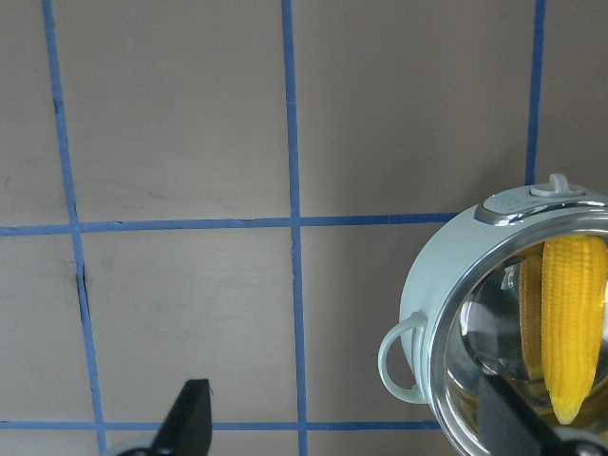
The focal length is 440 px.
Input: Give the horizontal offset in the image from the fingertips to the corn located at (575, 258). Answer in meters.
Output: right by 0.213
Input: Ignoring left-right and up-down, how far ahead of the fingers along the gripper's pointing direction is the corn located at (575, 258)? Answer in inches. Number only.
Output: 8.2
